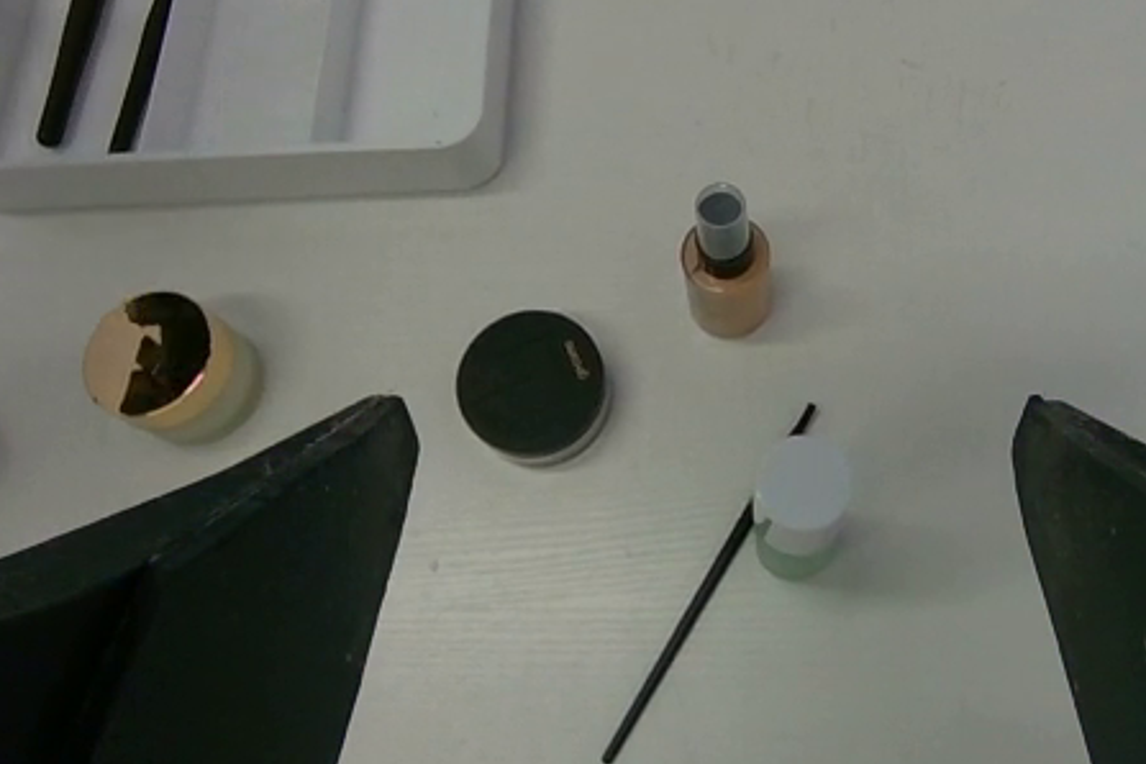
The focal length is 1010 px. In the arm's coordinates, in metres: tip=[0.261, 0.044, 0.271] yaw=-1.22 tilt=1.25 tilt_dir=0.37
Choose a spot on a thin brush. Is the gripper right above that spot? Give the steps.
Thin brush: pixel (706, 588)
Where the gripper would land: (747, 598)
Gap right in the picture ≈ -0.017 m
Gap up in the picture ≈ 0.004 m
Picture right, in the arm's axes = (cos(yaw), sin(yaw)) = (cos(-1.22), sin(-1.22)) = (0.344, -0.939)
Picture up, in the arm's axes = (-sin(yaw), cos(yaw)) = (0.939, 0.344)
Move = gap right · picture right + gap up · picture up = -0.017 · (0.344, -0.939) + 0.004 · (0.939, 0.344) = (-0.002, 0.017) m
Goal = tip + move = (0.261, 0.044) + (-0.002, 0.017) = (0.259, 0.061) m
Length of the move = √((-0.002)² + 0.017²) = 0.017 m
Lined up (within 0.02 m)? 0.017 < 0.02, so yes
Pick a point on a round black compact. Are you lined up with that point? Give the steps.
Round black compact: pixel (537, 390)
Where the gripper would land: (747, 598)
Gap right in the picture ≈ -0.085 m
Gap up in the picture ≈ 0.081 m
Picture right, in the arm's axes = (cos(yaw), sin(yaw)) = (cos(-1.22), sin(-1.22)) = (0.344, -0.939)
Picture up, in the arm's axes = (-sin(yaw), cos(yaw)) = (0.939, 0.344)
Move = gap right · picture right + gap up · picture up = -0.085 · (0.344, -0.939) + 0.081 · (0.939, 0.344) = (0.047, 0.108) m
Goal = tip + move = (0.261, 0.044) + (0.047, 0.108) = (0.308, 0.152) m
Length of the move = √(0.047² + 0.108²) = 0.118 m
Lined up (within 0.02 m)? 0.118 ≥ 0.02, so no
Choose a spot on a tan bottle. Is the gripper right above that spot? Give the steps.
Tan bottle: pixel (724, 249)
Where the gripper would land: (747, 598)
Gap right in the picture ≈ -0.005 m
Gap up in the picture ≈ 0.119 m
Picture right, in the arm's axes = (cos(yaw), sin(yaw)) = (cos(-1.22), sin(-1.22)) = (0.344, -0.939)
Picture up, in the arm's axes = (-sin(yaw), cos(yaw)) = (0.939, 0.344)
Move = gap right · picture right + gap up · picture up = -0.005 · (0.344, -0.939) + 0.119 · (0.939, 0.344) = (0.110, 0.046) m
Goal = tip + move = (0.261, 0.044) + (0.110, 0.046) = (0.371, 0.090) m
Length of the move = √(0.110² + 0.046²) = 0.119 m
Lined up (within 0.02 m)? 0.119 ≥ 0.02, so no
